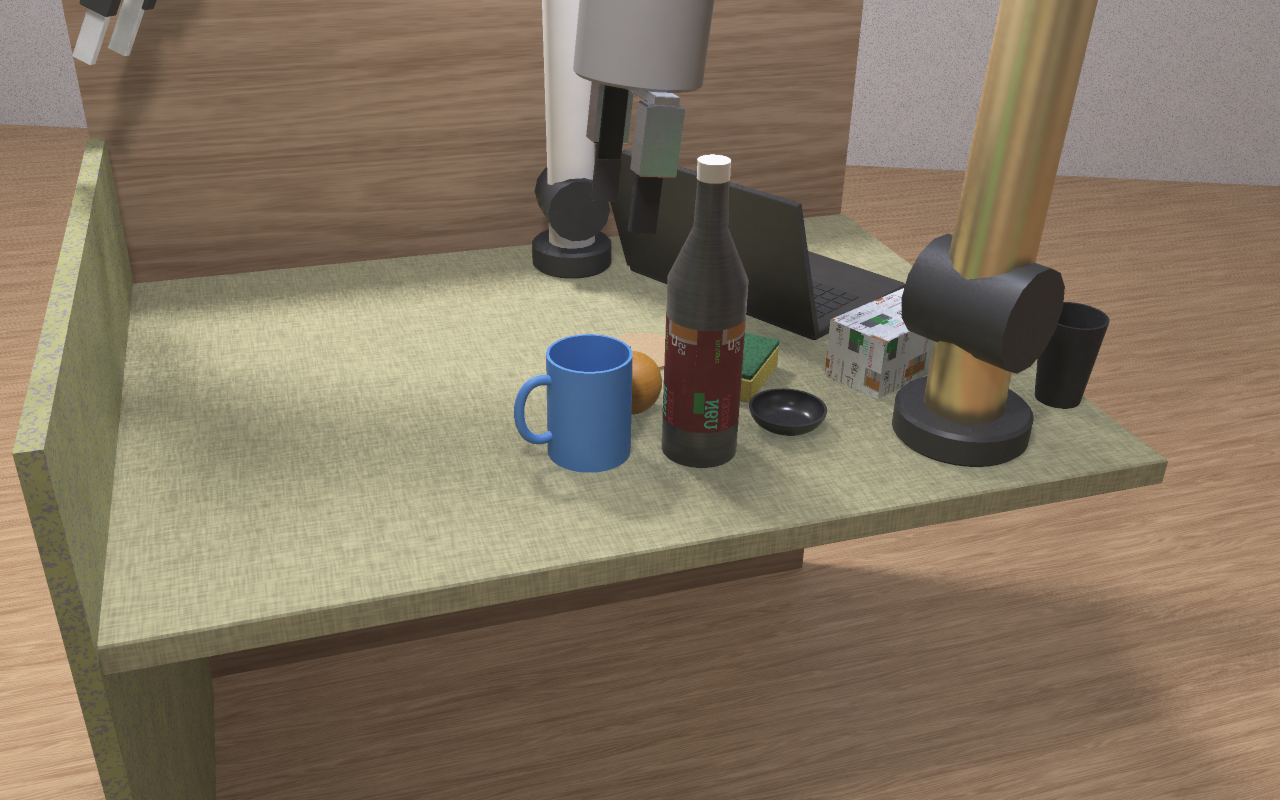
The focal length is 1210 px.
Input: camera to the mug seen at [584, 403] distance pls
(in cm) Answer in a sentence.
Output: Along the camera's viewing axis, the mug seen at [584, 403] is 114cm out.
Input: Measured from the camera, is the bowl seen at [787, 411] farther than the spot at pixel [884, 235]? Return a boolean.
Output: false
Input: What's the depth of the cup seen at [1070, 356] in this frame in cm? Answer in a sentence.
Output: The cup seen at [1070, 356] sits 128cm from the camera.
Input: Tell me how far into the scene the bottle seen at [705, 331] sits, measured from the camera. (in cm) Answer in a sentence.
Output: The bottle seen at [705, 331] has a depth from the camera of 112cm.
